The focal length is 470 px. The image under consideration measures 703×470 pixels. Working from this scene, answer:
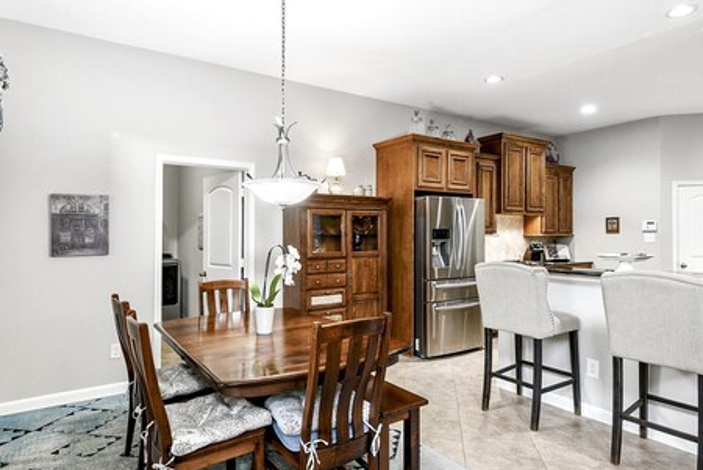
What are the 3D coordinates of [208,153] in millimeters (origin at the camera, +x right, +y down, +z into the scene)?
(-1272, -726, 4187)

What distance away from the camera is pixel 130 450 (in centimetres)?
281

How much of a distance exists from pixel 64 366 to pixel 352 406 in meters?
2.66

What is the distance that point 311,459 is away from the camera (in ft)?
6.39

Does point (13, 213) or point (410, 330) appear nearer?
point (13, 213)

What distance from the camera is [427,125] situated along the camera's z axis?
582cm

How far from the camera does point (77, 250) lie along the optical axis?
3.63 m

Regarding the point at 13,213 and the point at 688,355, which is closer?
the point at 688,355

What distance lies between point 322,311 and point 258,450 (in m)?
2.44

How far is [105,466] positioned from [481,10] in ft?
12.0

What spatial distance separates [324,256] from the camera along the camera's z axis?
4530 mm

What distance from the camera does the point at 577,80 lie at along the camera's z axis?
15.5ft

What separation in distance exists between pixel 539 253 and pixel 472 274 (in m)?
2.06

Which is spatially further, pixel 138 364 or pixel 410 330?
pixel 410 330

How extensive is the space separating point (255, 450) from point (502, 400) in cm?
227

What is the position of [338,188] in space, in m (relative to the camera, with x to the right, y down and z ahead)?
(-0.14, -0.48, 4.79)

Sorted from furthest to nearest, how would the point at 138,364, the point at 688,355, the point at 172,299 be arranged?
the point at 172,299
the point at 688,355
the point at 138,364

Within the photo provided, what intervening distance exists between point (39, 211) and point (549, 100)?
17.0 ft

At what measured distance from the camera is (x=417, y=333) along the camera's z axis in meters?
4.94

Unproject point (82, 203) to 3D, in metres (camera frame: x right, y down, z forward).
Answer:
(-2.07, -0.24, 3.64)

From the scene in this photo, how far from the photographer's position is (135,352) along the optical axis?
1945mm

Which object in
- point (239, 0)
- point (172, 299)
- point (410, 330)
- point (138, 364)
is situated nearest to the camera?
point (138, 364)

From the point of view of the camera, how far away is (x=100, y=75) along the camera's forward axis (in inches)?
145
